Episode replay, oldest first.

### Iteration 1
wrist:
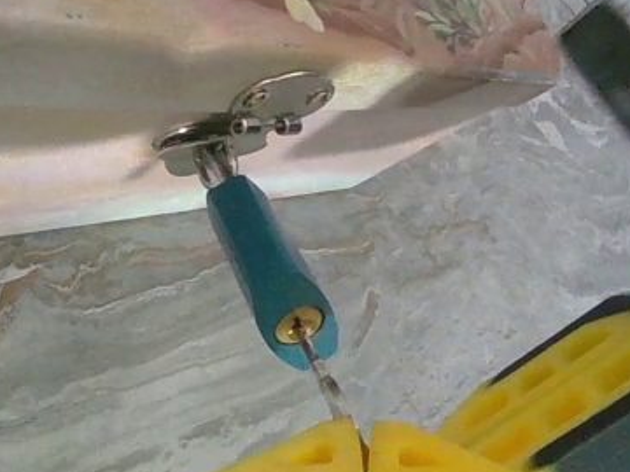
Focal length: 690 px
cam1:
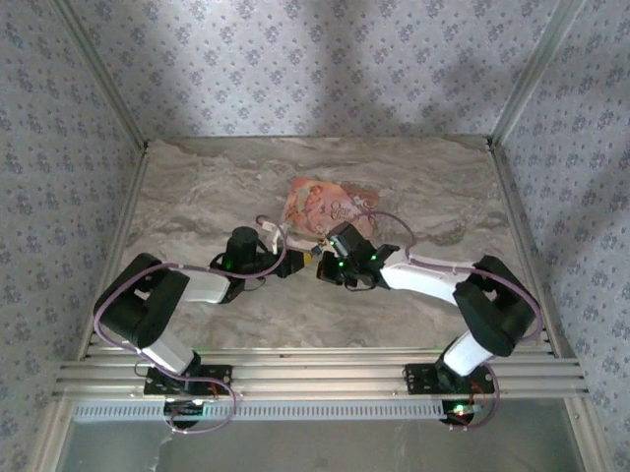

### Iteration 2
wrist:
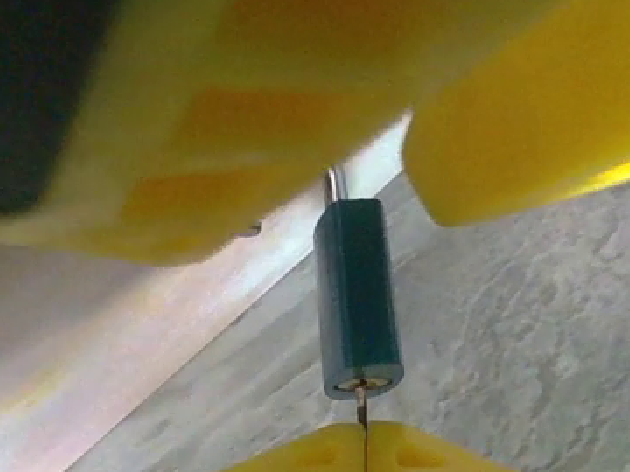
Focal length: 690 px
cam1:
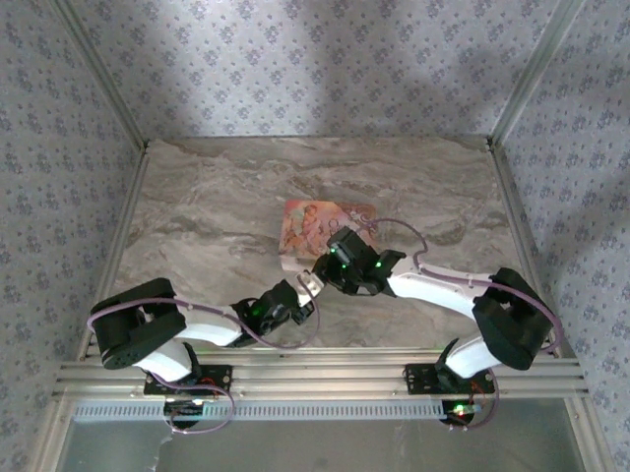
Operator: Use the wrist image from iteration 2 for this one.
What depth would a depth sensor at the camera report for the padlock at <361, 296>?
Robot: 9.8 centimeters
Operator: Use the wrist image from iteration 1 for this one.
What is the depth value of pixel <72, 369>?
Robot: 15.6 centimeters
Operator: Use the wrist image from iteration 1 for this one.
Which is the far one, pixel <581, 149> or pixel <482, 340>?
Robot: pixel <581, 149>
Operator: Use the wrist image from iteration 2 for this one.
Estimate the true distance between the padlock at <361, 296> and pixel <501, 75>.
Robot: 4.4 centimeters
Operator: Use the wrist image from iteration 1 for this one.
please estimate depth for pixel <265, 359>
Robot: 19.6 centimeters
